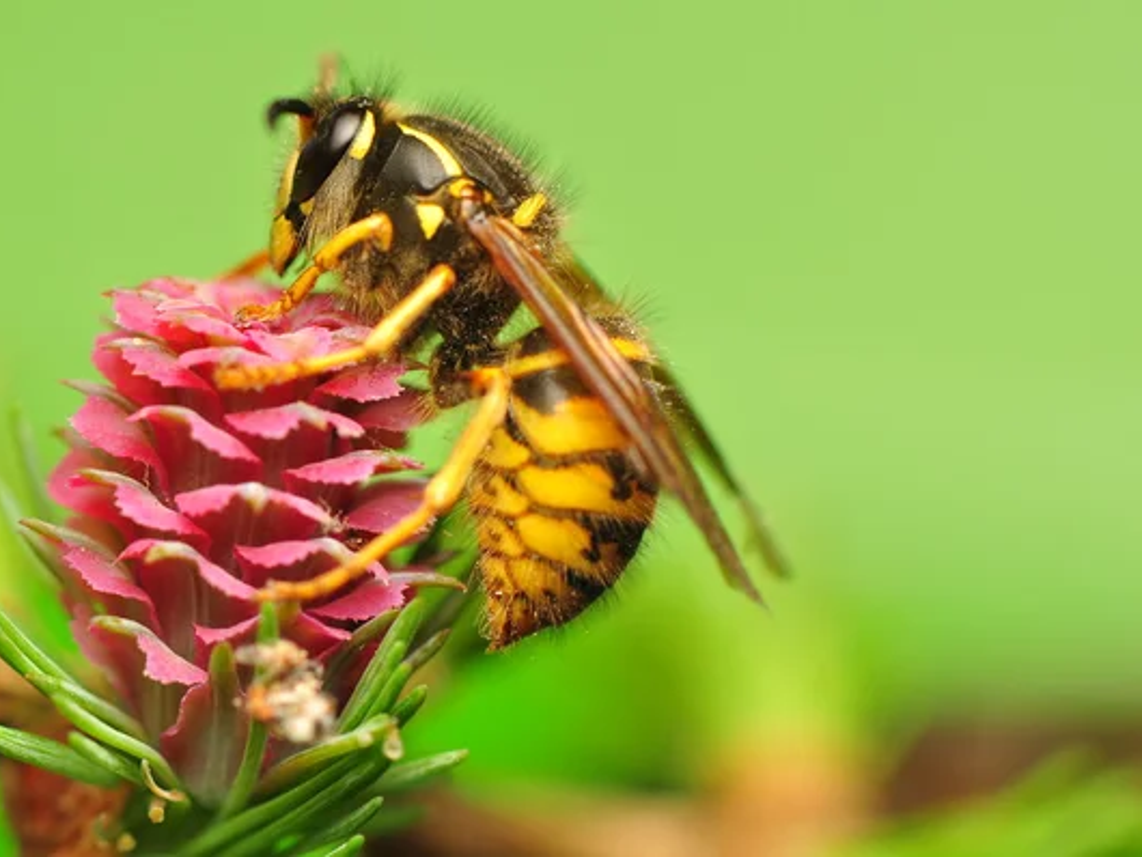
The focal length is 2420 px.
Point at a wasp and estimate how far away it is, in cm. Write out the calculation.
Location: (531, 388)
Edges: (311, 100), (759, 599)
Size in pixels = sqrt((759 - 311)^2 + (599 - 100)^2) = 671 px
Real size ≈ 1.7 cm
Distance from the camera = focal length * real size / size in pixels = 2420 * 1.7 / 671 = 6.1 cm
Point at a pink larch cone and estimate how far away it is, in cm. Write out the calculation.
Location: (220, 504)
Edges: (173, 767), (268, 289)
Size in pixels = sqrt((268 - 173)^2 + (767 - 289)^2) = 487 px
Real size ≈ 1.1 cm
Distance from the camera = focal length * real size / size in pixels = 2420 * 1.1 / 487 = 5.5 cm
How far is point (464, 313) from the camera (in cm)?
6.4
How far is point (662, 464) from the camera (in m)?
0.057
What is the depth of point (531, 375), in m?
0.061
